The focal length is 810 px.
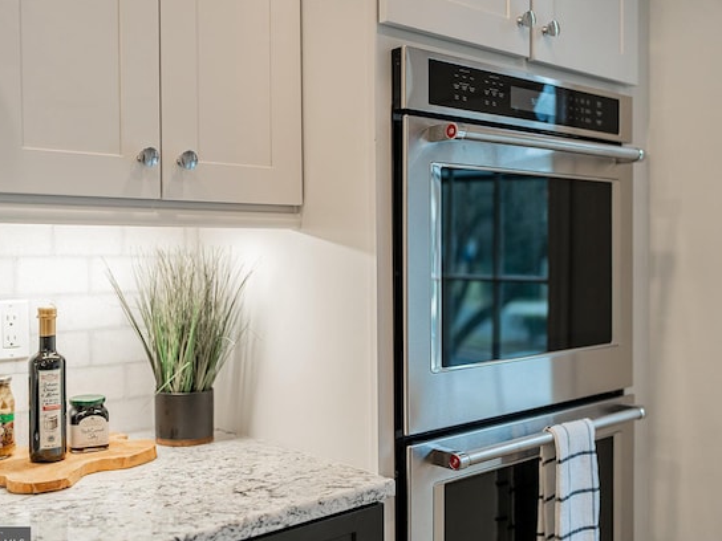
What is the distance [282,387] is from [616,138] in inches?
40.8

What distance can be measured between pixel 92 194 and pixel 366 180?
49cm

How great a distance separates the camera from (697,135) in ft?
6.79

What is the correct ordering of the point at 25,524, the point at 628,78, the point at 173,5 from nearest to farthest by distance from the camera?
the point at 25,524
the point at 173,5
the point at 628,78

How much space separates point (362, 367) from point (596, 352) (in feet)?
2.38

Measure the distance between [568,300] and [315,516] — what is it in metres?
0.86

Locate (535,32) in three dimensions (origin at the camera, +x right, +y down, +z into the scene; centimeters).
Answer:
(38, -52, 178)

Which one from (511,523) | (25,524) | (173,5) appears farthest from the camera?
(511,523)

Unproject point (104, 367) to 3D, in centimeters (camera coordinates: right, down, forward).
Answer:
(-58, 22, 182)

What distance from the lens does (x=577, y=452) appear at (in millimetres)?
1763

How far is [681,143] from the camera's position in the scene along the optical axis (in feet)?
6.89

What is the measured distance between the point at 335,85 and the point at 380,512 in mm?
815

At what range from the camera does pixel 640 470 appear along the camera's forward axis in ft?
7.05

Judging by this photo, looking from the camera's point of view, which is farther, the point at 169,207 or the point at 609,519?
the point at 609,519

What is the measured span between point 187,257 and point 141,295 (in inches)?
5.4

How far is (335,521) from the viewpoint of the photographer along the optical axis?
4.53ft

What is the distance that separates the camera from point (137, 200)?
1.46 metres

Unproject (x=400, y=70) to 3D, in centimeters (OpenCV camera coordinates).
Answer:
(7, -37, 151)

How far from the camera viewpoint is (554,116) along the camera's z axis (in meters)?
1.83

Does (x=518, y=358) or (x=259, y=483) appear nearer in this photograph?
(x=259, y=483)

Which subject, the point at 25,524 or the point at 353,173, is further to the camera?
the point at 353,173

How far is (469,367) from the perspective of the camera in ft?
5.33

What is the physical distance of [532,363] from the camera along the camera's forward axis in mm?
1780
